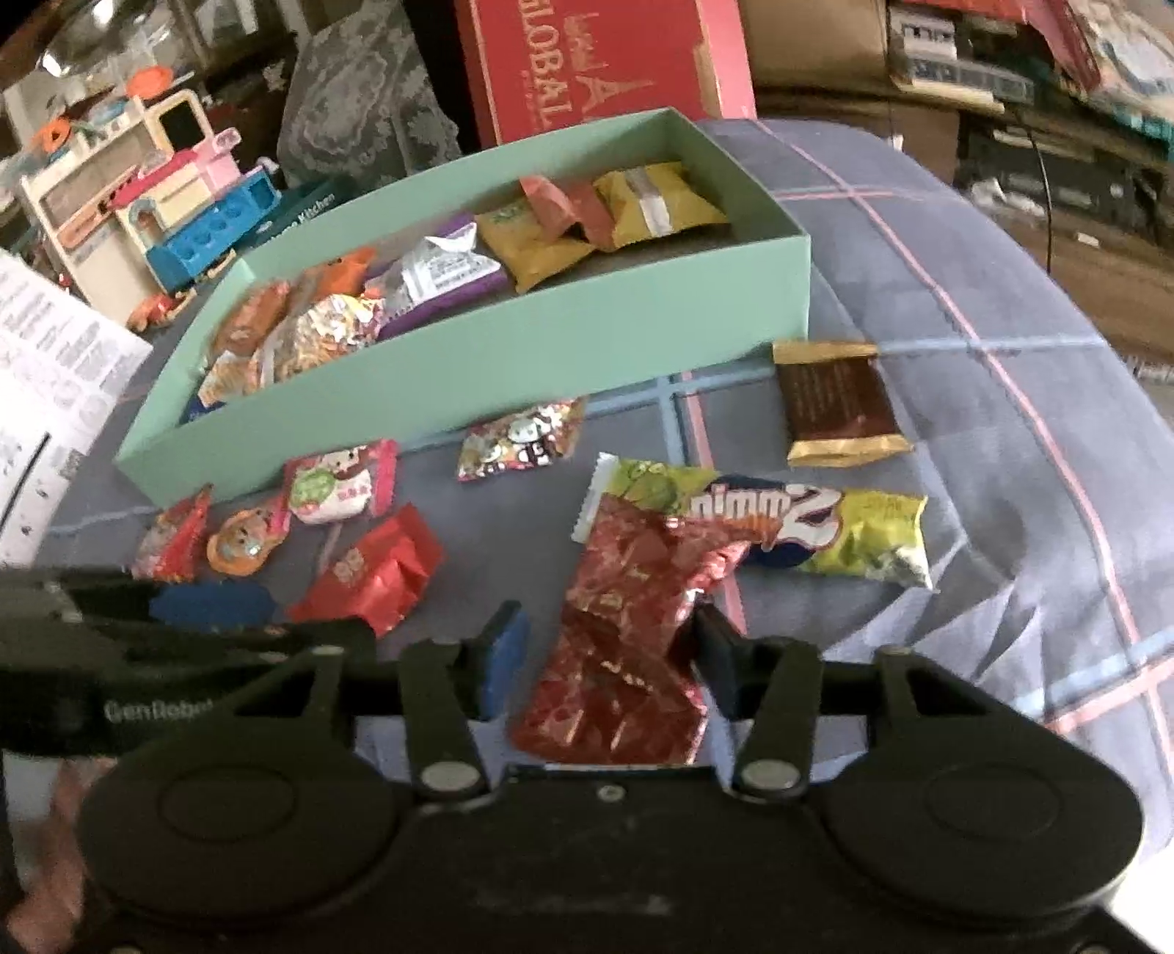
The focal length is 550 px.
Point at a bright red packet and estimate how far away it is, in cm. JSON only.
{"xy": [373, 573], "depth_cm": 18.3}
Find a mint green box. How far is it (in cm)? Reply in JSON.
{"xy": [512, 368], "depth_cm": 22.6}
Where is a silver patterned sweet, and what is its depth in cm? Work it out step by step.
Location: (522, 440)
Endpoints: (514, 413), (527, 470)
Apparent size = √((527 − 514)² + (470 − 413)²) = 58 px
Real size ≈ 2.5 cm
Depth = focal length × real size ÷ apparent size = 550 × 2.5 ÷ 58 = 23.7 cm
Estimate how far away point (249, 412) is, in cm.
21.6
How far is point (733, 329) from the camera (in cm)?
22.6
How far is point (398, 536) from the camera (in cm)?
19.4
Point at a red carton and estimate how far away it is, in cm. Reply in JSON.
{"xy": [601, 67], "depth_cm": 50.6}
